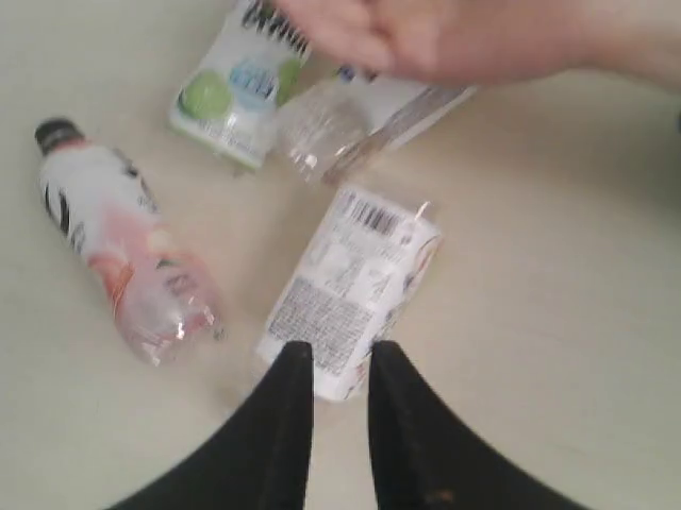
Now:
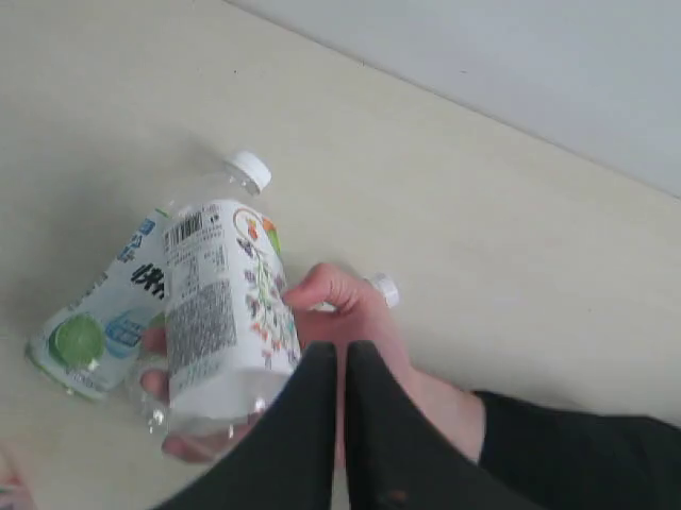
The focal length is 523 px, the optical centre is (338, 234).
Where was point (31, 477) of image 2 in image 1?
[210, 271]
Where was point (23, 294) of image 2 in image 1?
[166, 104]
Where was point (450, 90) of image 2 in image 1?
out of view
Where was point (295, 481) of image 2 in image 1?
on the gripper
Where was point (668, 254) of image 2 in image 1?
out of view
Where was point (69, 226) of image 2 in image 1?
[192, 27]
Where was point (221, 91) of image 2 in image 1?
out of view
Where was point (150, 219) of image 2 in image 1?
out of view
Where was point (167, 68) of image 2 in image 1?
out of view
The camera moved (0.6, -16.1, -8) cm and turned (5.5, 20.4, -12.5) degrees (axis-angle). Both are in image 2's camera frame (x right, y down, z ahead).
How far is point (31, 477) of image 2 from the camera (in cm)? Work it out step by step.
In image 1: (210, 271)
Lens distortion: small
Corrected for the turn = (210, 271) rotated by (-5.5, -20.4, 12.5) degrees = (-30, 276)
Parallax in y = 276 - 477 = -201 px
Pixels from centre = 276 - 234 = 42 px
Depth = (focal length * move down - pixels from centre * move ahead) / parallax = (523 * (-16.1) - 42 * (-8)) / (-201) = (-8420.3 - (-336)) / (-201) = -8084.3 / (-201) = 40.2 cm
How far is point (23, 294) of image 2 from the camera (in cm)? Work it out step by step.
In image 1: (166, 104)
Lens distortion: small
Corrected for the turn = (166, 104) rotated by (-5.5, -20.4, 12.5) degrees = (-34, 74)
Parallax in y = 74 - 294 = -220 px
Pixels from centre = 74 - 234 = -160 px
Depth = (focal length * move down - pixels from centre * move ahead) / parallax = (523 * (-16.1) - (-160) * (-8)) / (-220) = (-8420.3 - 1280) / (-220) = -9700.3 / (-220) = 44.1 cm
